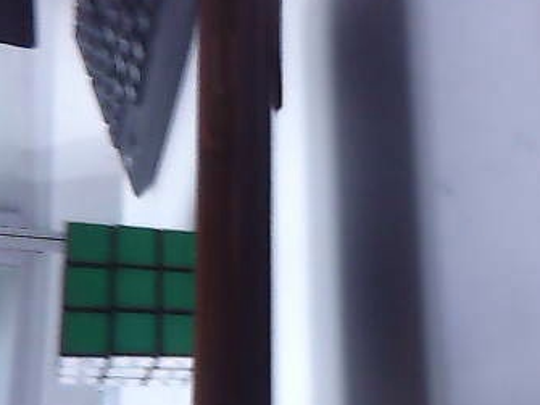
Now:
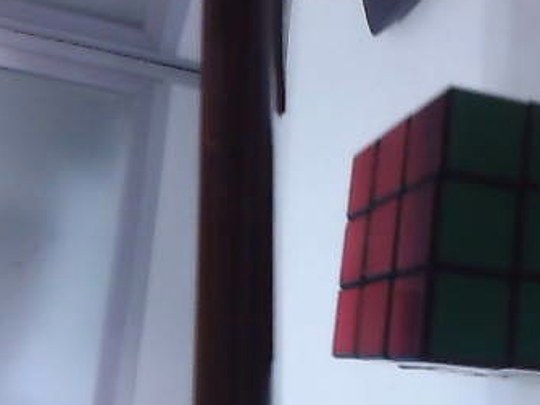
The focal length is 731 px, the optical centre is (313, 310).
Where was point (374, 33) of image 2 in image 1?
[138, 195]
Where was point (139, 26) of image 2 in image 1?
[17, 211]
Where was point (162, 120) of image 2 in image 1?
[43, 282]
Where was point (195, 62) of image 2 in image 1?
[68, 233]
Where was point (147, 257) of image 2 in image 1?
[37, 396]
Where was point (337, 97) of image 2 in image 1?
hidden
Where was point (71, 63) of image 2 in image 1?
out of view
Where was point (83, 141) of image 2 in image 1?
out of view
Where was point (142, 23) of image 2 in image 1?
[19, 208]
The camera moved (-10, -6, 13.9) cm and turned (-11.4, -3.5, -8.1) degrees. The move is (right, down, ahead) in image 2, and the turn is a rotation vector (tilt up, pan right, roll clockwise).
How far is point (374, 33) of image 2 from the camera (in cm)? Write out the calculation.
Match in image 1: (138, 195)
Lens distortion: small
With the camera's turn undone = (138, 195) rotated by (11.4, 3.5, 8.1) degrees = (205, 20)
Parallax in x = 205 - 374 = -169 px
Pixels from centre = 205 - 313 = -108 px
Depth = (focal length · move right - pixels from centre · move ahead) / parallax = (731 · (-10) - (-108) · 13.9) / (-169) = (-7310 - (-1501.2)) / (-169) = -5808.8 / (-169) = 34.4 cm
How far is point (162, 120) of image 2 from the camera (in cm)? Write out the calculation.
Match in image 1: (43, 282)
Lens distortion: small
With the camera's turn undone = (43, 282) rotated by (11.4, 3.5, 8.1) degrees = (102, 100)
Parallax in x = 102 - 162 = -60 px
Pixels from centre = 102 - 313 = -211 px
Depth = (focal length · move right - pixels from centre · move ahead) / parallax = (731 · (-10) - (-211) · 13.9) / (-60) = (-7310 - (-2932.9)) / (-60) = -4377.1 / (-60) = 73.0 cm
